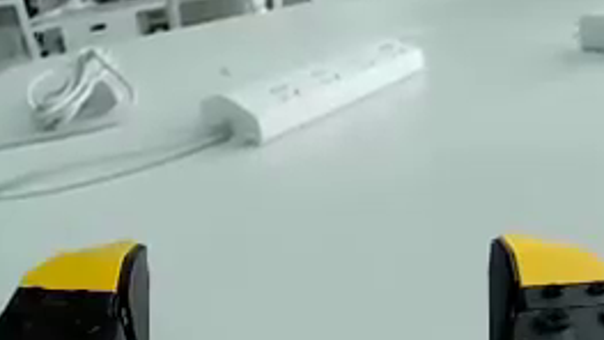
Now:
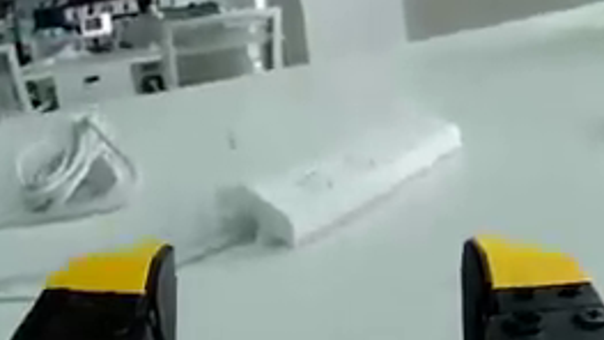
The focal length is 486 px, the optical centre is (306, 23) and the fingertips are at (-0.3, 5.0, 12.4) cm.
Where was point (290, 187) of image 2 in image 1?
[262, 94]
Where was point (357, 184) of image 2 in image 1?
[321, 94]
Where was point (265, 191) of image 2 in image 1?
[239, 98]
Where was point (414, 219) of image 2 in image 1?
[376, 127]
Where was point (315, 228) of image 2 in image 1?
[282, 130]
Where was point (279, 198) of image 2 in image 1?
[251, 104]
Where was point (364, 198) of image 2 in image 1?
[328, 106]
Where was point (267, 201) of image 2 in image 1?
[241, 107]
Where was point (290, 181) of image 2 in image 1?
[263, 90]
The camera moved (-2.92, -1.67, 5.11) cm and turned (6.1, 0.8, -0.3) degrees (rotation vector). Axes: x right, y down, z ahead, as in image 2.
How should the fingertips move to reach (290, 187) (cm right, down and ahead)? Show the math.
Same point in image 1: (262, 94)
Lens distortion: too large to triangulate
Depth ≈ 31.8 cm
Right of the camera ≈ -1.1 cm
Down from the camera ≈ 11.2 cm
From the fingertips = (right, down, depth) − fingertips = (-1.1, 11.2, 31.8) − (-0.3, 5.0, 12.4) = (-0.8, 6.2, 19.4) cm
Between the fingers? no
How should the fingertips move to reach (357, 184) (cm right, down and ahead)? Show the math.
Same point in image 1: (321, 94)
Lens distortion: small
Corrected for the turn = (321, 94) rotated by (-6.1, -0.8, 0.3) degrees = (314, 148)
Shift in x = 314 − 357 = -43 px
Pixels from centre = 314 − 306 = 8 px
Depth = (focal length × move right − pixels from centre × move ahead) ÷ shift = (486 × (-2.92) − 8 × 5.11) ÷ (-43) = (-1419.12 − 40.88) ÷ (-43) = -1460 ÷ (-43) = 34.0 cm
Right of the camera ≈ 3.7 cm
Down from the camera ≈ 11.8 cm
From the fingertips = (right, down, depth) − fingertips = (3.7, 11.8, 34.0) − (-0.3, 5.0, 12.4) = (4.0, 6.8, 21.6) cm
Between the fingers? no
